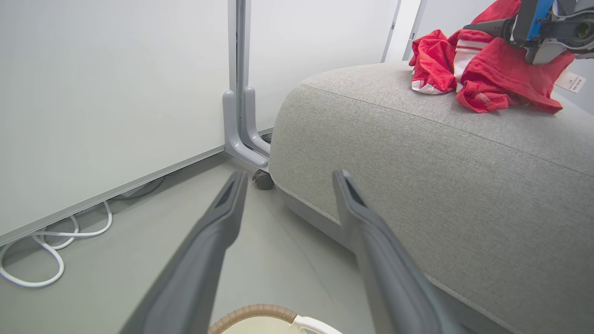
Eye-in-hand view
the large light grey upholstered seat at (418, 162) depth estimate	295 millimeters.
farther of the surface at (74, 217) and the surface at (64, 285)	The surface at (74, 217).
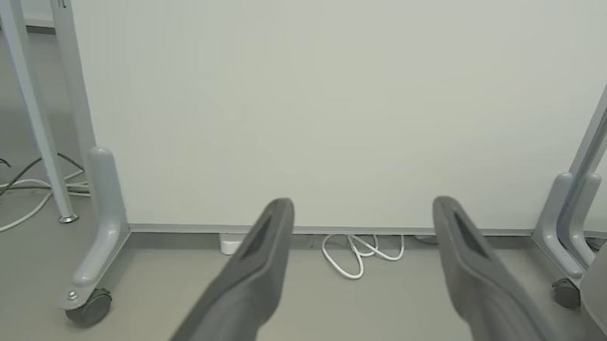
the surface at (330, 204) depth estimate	797 millimeters.
